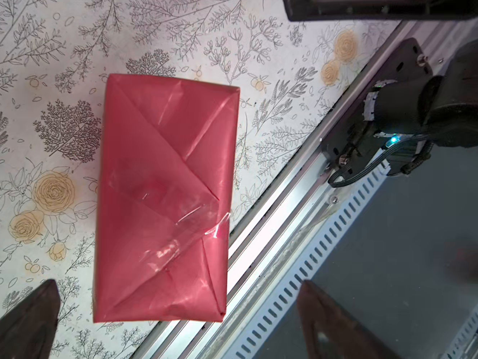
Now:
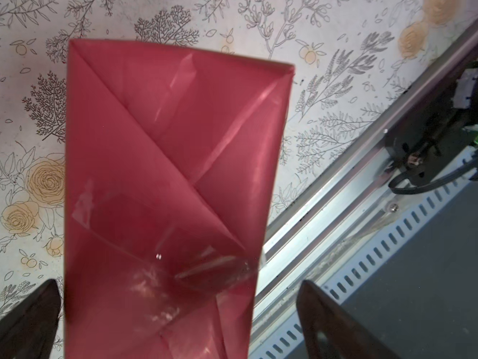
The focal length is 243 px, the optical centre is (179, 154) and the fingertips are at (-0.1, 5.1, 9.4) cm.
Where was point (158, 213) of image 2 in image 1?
[164, 178]
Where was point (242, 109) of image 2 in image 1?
[210, 113]
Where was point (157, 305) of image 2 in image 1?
[164, 244]
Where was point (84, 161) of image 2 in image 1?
[116, 148]
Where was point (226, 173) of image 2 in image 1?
[203, 153]
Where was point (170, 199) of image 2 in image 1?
[171, 168]
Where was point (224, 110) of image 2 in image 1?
[200, 114]
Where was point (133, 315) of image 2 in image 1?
[148, 254]
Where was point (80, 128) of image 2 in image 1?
[114, 128]
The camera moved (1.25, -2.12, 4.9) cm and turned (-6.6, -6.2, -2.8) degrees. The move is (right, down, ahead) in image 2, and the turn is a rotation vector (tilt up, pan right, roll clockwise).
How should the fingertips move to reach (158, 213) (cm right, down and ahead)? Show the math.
In image 1: (164, 178)
Lens distortion: small
With the camera's turn undone = (164, 178) rotated by (6.6, 6.2, 2.8) degrees = (190, 150)
Parallax in y = 150 - 213 = -63 px
Pixels from centre = 150 - 154 = -4 px
Depth = (focal length * move down - pixels from centre * move ahead) / parallax = (243 * (-2.12) - (-4) * 4.9) / (-63) = (-515.16 - (-19.6)) / (-63) = -495.56 / (-63) = 7.9 cm
Right of the camera = (x - centre x) * depth / focal length = (158 - 179) * 7.9 / 243 = -0.7 cm
Down from the camera = (y - centre y) * depth / focal length = (213 - 154) * 7.9 / 243 = 1.9 cm
Offset = (right, down, depth) - fingertips = (-0.7, 1.9, 7.9) - (-0.1, 5.1, 9.4) = (-0.6, -3.2, -1.5) cm
Between the fingers? no
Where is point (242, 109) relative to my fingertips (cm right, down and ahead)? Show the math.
In image 1: (210, 113)
Lens distortion: small
With the camera's turn undone = (210, 113) rotated by (6.6, 6.2, 2.8) degrees = (241, 85)
Parallax in y = 85 - 109 = -24 px
Pixels from centre = 85 - 154 = -69 px
Depth = (focal length * move down - pixels from centre * move ahead) / parallax = (243 * (-2.12) - (-69) * 4.9) / (-24) = (-515.16 - (-338.1)) / (-24) = -177.06 / (-24) = 7.4 cm
Right of the camera = (x - centre x) * depth / focal length = (242 - 179) * 7.4 / 243 = 1.9 cm
Down from the camera = (y - centre y) * depth / focal length = (109 - 154) * 7.4 / 243 = -1.4 cm
Offset = (right, down, depth) - fingertips = (1.9, -1.4, 7.4) - (-0.1, 5.1, 9.4) = (2.0, -6.5, -2.0) cm
Between the fingers? no
